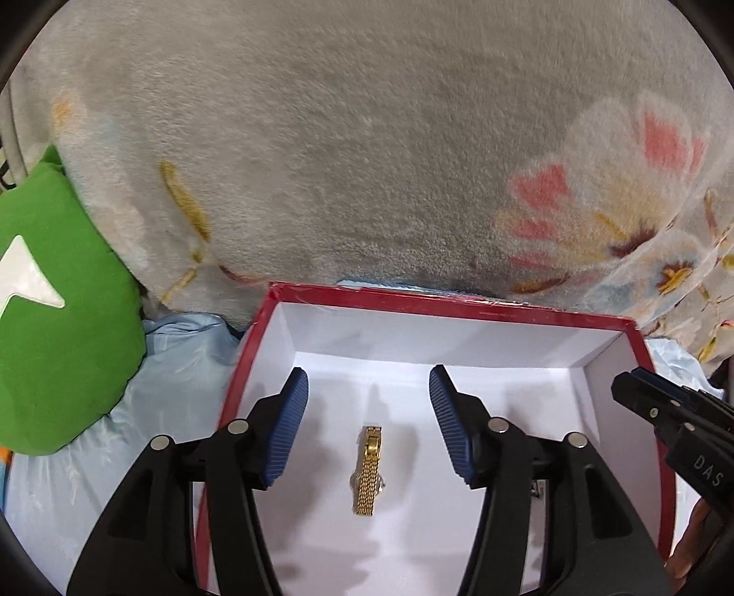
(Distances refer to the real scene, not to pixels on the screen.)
the spot at pixel 456,94 / the spot at pixel 211,159 distance: 14.4 centimeters.
the spot at pixel 136,280 vs the spot at pixel 456,94 nearer camera: The spot at pixel 456,94.
the spot at pixel 318,446 depth from viewpoint: 19.5 centimeters.
the spot at pixel 192,462 depth estimate: 6.1 centimeters.
shallower of the spot at pixel 549,373 and the spot at pixel 211,159: The spot at pixel 211,159.
distance from camera to the spot at pixel 173,129: 11.7 centimeters.
